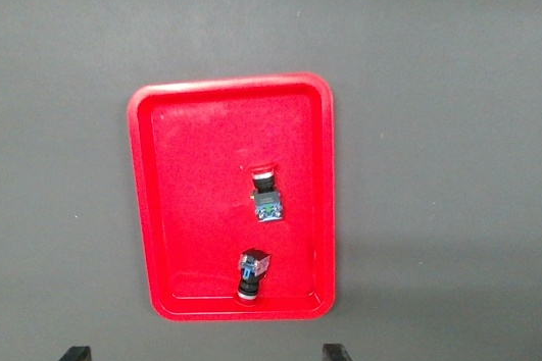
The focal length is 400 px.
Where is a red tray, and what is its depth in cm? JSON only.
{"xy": [202, 135], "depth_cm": 54.3}
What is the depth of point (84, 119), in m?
0.554
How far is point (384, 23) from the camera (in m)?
0.490
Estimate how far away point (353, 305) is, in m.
0.581
